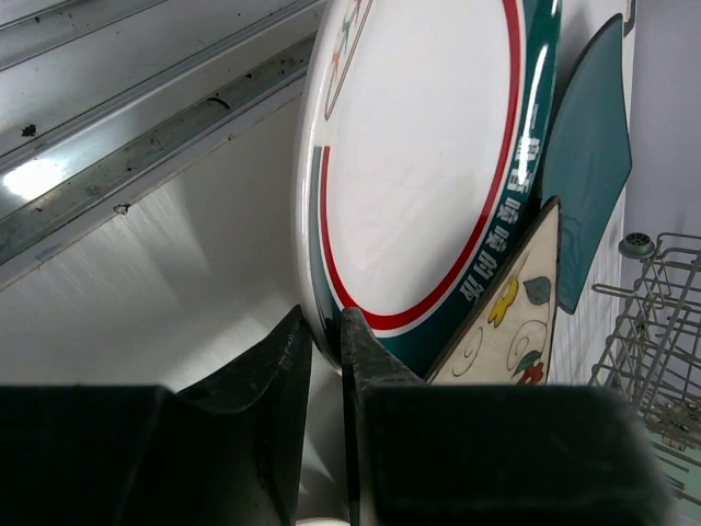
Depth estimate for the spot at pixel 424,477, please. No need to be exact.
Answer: roughly 30 millimetres
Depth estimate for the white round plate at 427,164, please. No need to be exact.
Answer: roughly 190 millimetres
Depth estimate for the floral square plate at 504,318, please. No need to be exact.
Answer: roughly 269 millimetres
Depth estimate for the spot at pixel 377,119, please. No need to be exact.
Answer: roughly 159 millimetres
